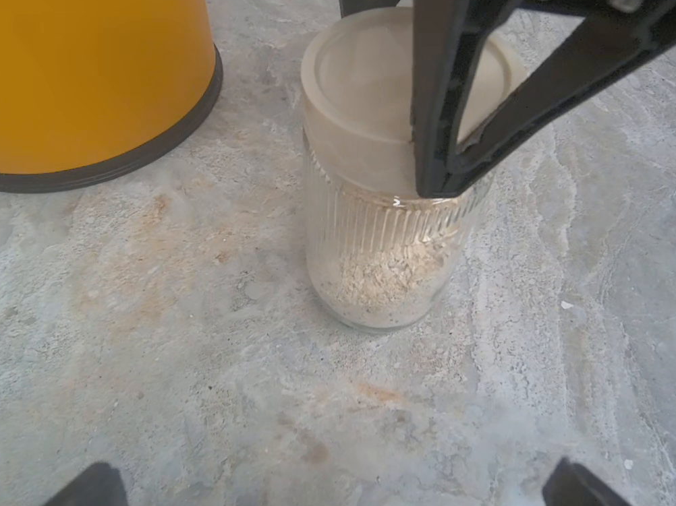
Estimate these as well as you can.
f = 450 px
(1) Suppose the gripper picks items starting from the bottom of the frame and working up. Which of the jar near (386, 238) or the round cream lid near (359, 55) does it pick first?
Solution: the jar
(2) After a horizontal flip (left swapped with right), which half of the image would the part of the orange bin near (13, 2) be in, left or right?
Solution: right
